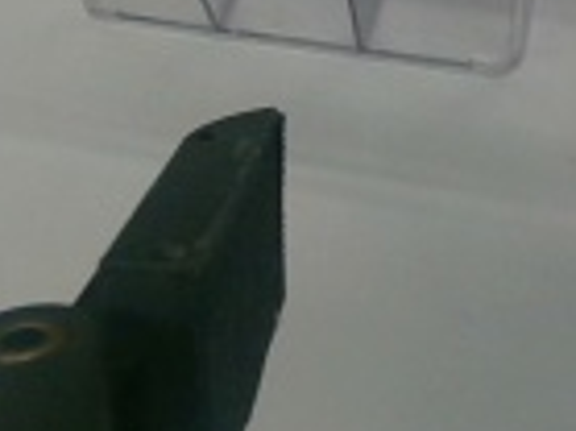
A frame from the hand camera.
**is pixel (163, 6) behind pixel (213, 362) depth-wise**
yes

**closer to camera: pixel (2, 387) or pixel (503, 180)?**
pixel (2, 387)

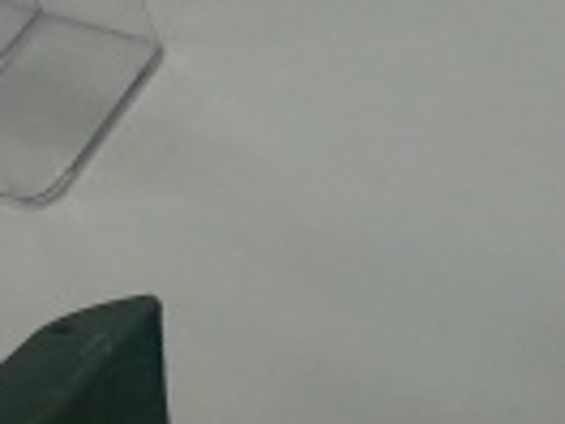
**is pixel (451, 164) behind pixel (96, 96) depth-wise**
no

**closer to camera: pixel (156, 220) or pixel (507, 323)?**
pixel (507, 323)

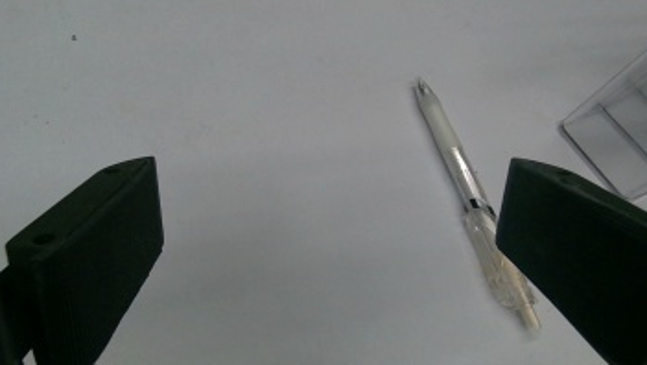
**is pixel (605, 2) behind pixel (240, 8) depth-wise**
yes

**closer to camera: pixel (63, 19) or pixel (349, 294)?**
pixel (349, 294)

